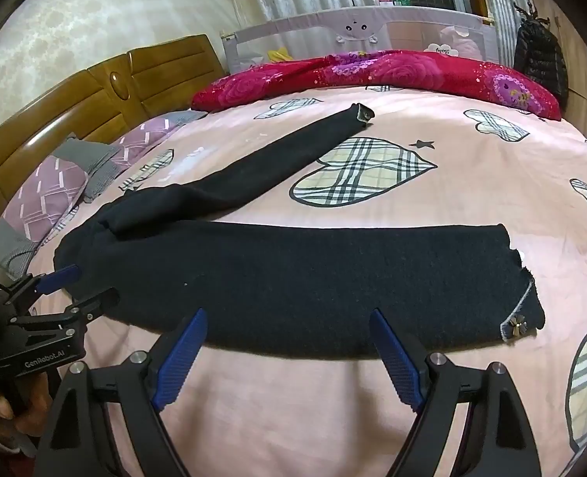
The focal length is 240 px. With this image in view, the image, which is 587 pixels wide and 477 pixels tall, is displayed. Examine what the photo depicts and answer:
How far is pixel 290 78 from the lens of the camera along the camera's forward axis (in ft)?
2.45

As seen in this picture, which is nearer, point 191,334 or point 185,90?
point 191,334

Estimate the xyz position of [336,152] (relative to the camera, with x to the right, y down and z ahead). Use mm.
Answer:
(67, -135, 356)

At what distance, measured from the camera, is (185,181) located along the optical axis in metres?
0.41

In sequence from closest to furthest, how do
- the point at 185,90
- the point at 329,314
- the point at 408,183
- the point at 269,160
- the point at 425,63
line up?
the point at 329,314, the point at 408,183, the point at 269,160, the point at 425,63, the point at 185,90

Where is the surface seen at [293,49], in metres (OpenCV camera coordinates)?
(0.009, -1.301, 1.277)

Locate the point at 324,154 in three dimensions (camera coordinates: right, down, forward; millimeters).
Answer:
(48, -130, 357)

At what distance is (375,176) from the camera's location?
28.4 cm

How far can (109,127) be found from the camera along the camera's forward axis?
2.537 ft

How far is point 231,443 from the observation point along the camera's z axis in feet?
0.35

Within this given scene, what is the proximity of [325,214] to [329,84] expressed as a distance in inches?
27.43

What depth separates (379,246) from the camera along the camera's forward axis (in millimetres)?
188

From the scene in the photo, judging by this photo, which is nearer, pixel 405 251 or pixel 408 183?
pixel 405 251

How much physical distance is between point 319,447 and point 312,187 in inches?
10.54

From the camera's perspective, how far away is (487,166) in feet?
0.83

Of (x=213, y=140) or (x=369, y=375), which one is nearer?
(x=369, y=375)

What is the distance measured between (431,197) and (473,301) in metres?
0.14

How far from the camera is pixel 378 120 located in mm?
421

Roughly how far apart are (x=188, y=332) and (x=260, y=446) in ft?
0.30

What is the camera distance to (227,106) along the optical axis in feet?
2.78

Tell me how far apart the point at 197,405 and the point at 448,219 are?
10.67 inches

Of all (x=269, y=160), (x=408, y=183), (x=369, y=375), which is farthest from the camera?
(x=269, y=160)

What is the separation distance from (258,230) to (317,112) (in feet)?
1.39
